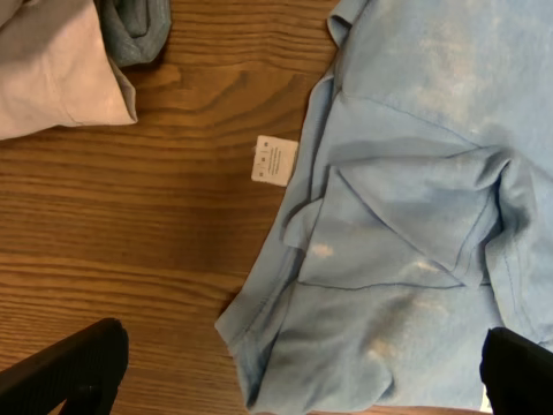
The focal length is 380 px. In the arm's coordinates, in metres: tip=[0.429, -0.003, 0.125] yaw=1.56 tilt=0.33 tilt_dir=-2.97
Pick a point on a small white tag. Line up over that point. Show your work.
Small white tag: at (274, 149)
Where the gripper would land: (319, 247)
Offset right in the image ≈ -0.027 m
Offset up in the image ≈ 0.052 m
Image right, in the arm's axes = (cos(yaw), sin(yaw)) = (cos(1.56), sin(1.56)) = (0.011, 1.000)
Image up, in the arm's axes = (-sin(yaw), cos(yaw)) = (-1.000, 0.011)
Move = offset right × image right + offset up × image up = -0.027 × (0.011, 1.000) + 0.052 × (-1.000, 0.011) = (-0.052, -0.026) m
New position = tip + move = (0.429, -0.003) + (-0.052, -0.026) = (0.377, -0.029) m
Distance to move = √((-0.052)² + (-0.026)²) = 0.058 m
Lined up to begin with (within 0.02 m)? 0.058 ≥ 0.02, so no
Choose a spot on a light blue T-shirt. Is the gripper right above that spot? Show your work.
Light blue T-shirt: at (476, 218)
Where the gripper would land: (319, 247)
Offset right in the image ≈ 0.083 m
Offset up in the image ≈ 0.017 m
Image right, in the arm's axes = (cos(yaw), sin(yaw)) = (cos(1.56), sin(1.56)) = (0.011, 1.000)
Image up, in the arm's axes = (-sin(yaw), cos(yaw)) = (-1.000, 0.011)
Move = offset right × image right + offset up × image up = 0.083 × (0.011, 1.000) + 0.017 × (-1.000, 0.011) = (-0.016, 0.083) m
New position = tip + move = (0.429, -0.003) + (-0.016, 0.083) = (0.413, 0.080) m
Distance to move = √((-0.016)² + 0.083²) = 0.085 m
Lined up (within 0.02 m)? 0.085 ≥ 0.02, so no
